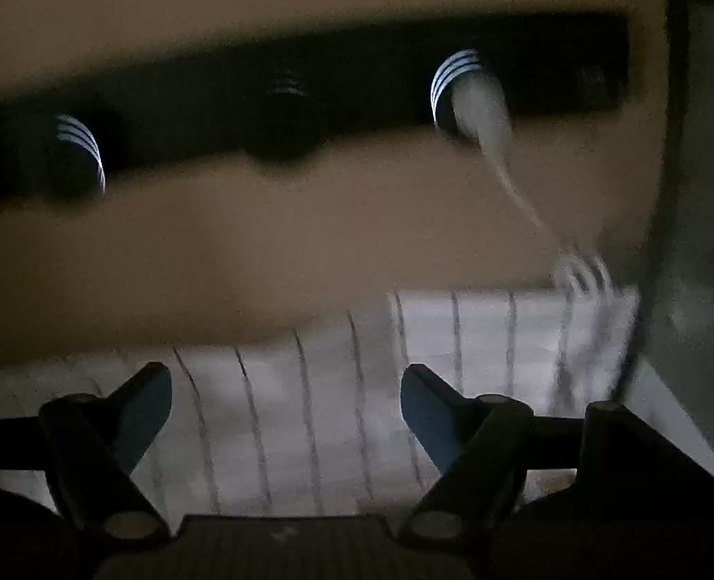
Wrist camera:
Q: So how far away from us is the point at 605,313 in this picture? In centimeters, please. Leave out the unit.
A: 40.3
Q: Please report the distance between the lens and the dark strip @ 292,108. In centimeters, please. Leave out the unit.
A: 30.2
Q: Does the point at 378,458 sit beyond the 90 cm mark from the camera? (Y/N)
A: N
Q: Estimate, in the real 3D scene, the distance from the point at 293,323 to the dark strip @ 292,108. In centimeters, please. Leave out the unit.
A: 18.5
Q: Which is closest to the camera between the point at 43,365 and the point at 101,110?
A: point at 101,110
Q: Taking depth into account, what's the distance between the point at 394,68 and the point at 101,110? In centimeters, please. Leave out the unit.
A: 19.5
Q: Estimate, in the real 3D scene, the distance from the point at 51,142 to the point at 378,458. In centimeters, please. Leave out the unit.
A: 38.9
